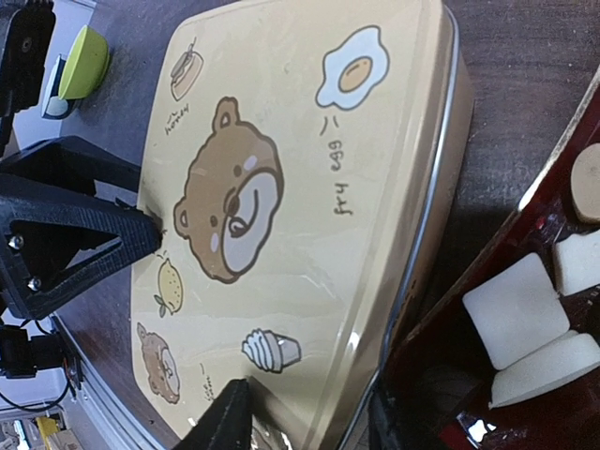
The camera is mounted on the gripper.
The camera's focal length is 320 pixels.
**Measure the straight-line distance from point (x=62, y=275) to point (x=533, y=246). Measure in centimetres. Digits only.**
18.7

**At what distance from the camera does point (x=268, y=242) appear, in centimetres? Digits only.**
8.5

**Judging by depth only, is point (x=533, y=246) nearer to the viewer than point (x=196, y=120)?**
Yes

**What's the range from the camera to point (x=432, y=138), in centimetres? Digits only.**
6.3

**What's the straight distance from point (x=557, y=346) over to point (x=432, y=138), in centimetres? Digits only.**
7.2

**what is the distance from camera to point (x=62, y=275) minus the distance to point (x=511, y=307)
Measure in centimetres. Digits only.**
3.5

**Is point (x=557, y=346) less than 4.7 centimeters out from the lens?**
No

